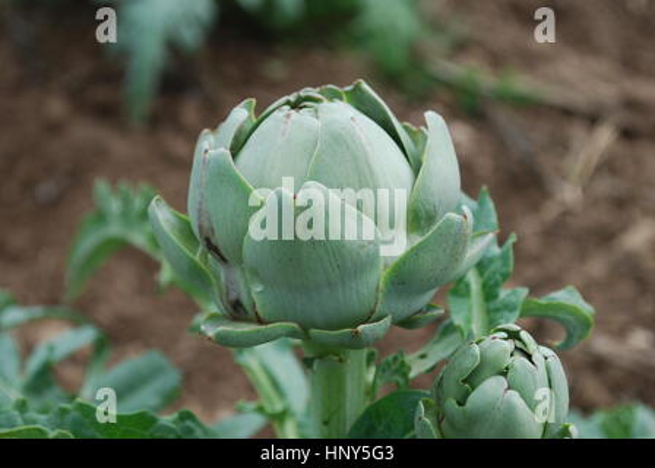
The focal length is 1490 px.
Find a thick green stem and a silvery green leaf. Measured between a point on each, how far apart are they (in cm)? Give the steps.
Thick green stem: pixel (337, 389), depth: about 51.9 cm
Silvery green leaf: pixel (313, 268), depth: about 44.8 cm
Offset in the image plane: about 4.5 cm
Depth offset = 51.9 - 44.8 = 7.1 cm
Straight-line distance = sqrt(offset in the image plane^2 + depth offset^2) = sqrt(4.5^2 + 7.1^2) = 8.4 cm
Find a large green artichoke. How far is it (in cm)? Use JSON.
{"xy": [329, 265], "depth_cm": 44.7}
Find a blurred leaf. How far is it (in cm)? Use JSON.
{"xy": [110, 230], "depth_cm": 70.9}
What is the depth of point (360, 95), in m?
0.481
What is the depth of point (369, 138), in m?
0.459
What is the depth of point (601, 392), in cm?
86.3
